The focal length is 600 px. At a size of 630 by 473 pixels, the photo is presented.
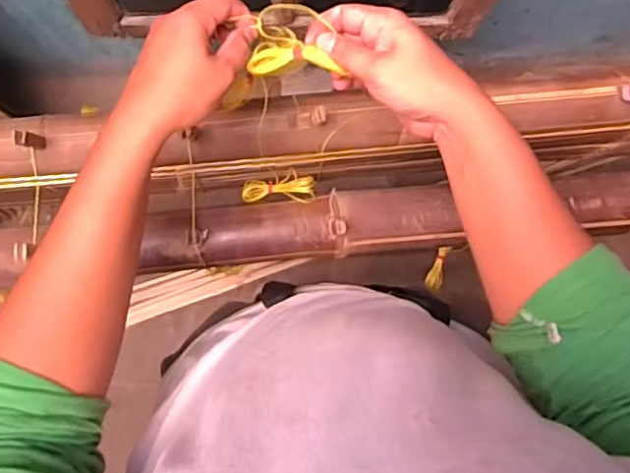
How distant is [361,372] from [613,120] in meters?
0.482

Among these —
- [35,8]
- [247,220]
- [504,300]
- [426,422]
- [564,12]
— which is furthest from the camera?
[564,12]

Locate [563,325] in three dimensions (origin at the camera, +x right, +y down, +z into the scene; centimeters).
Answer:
(16.7, 5.9, 42.0)

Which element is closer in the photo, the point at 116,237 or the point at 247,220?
the point at 116,237

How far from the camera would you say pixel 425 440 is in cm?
30.5

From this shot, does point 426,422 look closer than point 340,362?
Yes

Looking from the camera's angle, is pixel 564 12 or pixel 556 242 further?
pixel 564 12

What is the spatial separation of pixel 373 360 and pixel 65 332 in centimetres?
20.4

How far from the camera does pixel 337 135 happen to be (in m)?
0.636

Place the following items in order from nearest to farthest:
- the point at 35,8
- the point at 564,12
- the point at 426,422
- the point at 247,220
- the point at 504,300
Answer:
1. the point at 426,422
2. the point at 504,300
3. the point at 247,220
4. the point at 35,8
5. the point at 564,12

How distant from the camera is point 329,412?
33.2 cm

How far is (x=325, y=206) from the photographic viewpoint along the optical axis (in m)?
0.647

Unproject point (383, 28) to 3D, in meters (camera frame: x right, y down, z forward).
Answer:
(0.053, -0.161, 0.452)

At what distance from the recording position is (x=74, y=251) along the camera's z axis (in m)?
0.410

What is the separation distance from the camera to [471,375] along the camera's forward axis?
39.8cm

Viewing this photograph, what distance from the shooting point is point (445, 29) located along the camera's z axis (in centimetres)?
86.2

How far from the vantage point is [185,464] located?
11.93 inches

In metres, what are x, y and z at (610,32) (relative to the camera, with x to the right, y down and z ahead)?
(0.655, -0.454, 1.333)

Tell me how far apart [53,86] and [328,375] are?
1.328 meters

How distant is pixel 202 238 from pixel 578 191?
0.408 metres

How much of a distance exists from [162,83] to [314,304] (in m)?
0.212

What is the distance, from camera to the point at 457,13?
0.829 meters

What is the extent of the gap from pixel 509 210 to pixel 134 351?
112.4cm
